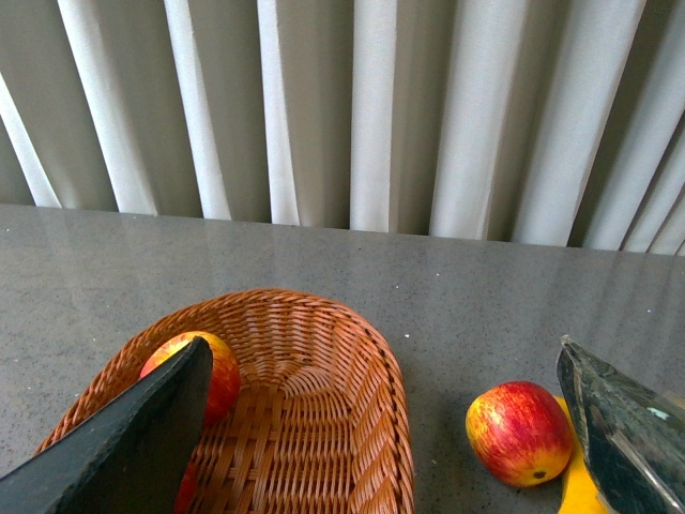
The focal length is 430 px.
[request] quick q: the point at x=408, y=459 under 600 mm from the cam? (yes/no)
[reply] Yes.
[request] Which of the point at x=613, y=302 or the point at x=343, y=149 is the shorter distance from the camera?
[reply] The point at x=613, y=302.
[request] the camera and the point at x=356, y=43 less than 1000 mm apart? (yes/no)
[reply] Yes.
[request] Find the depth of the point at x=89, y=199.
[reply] About 754 mm.
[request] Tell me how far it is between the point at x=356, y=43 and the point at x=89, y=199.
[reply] About 541 mm.
